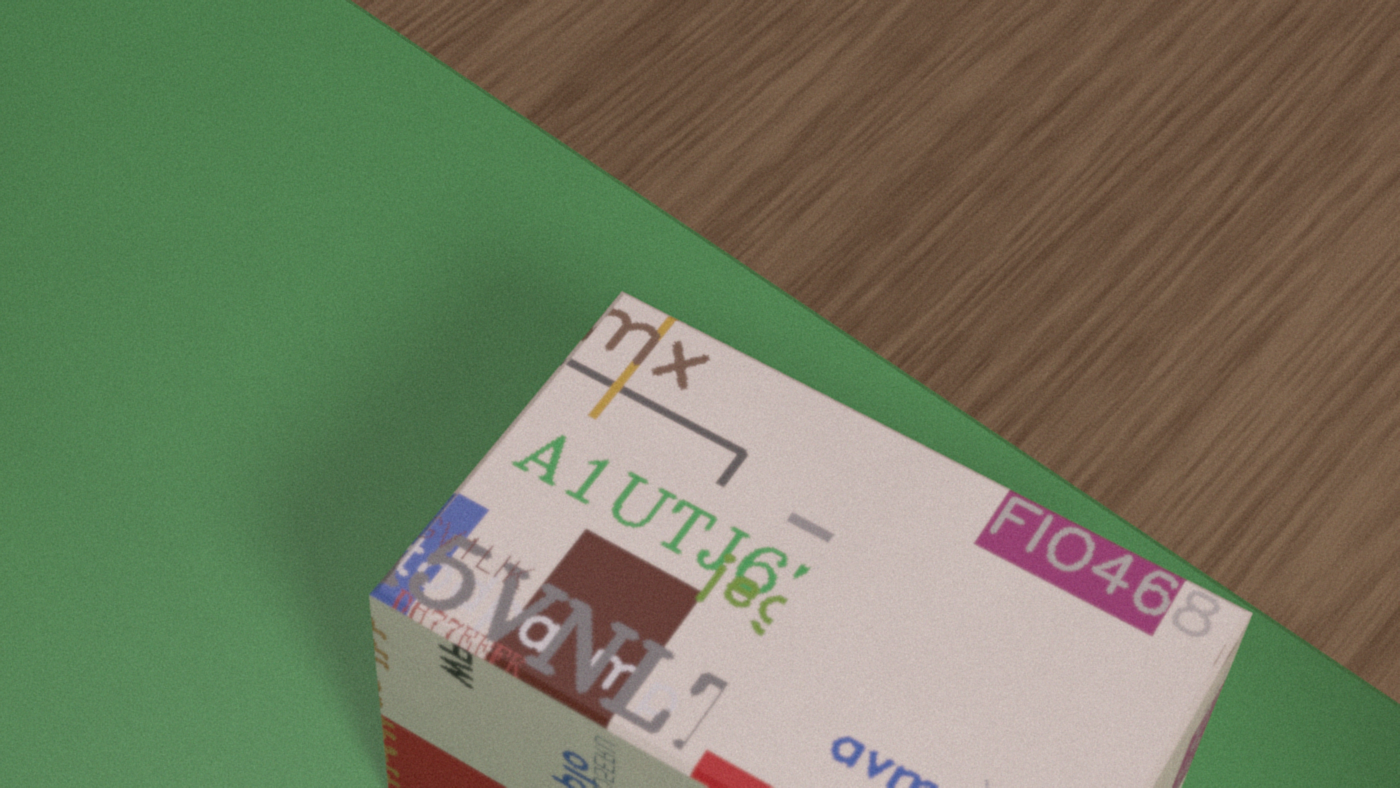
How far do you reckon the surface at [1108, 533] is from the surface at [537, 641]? roughly 98 mm
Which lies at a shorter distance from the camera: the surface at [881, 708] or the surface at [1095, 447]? the surface at [881, 708]
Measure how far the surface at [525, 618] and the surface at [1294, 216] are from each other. roughly 1030 mm
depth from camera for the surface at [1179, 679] roughly 271 mm
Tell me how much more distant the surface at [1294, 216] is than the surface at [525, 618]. roughly 978 mm
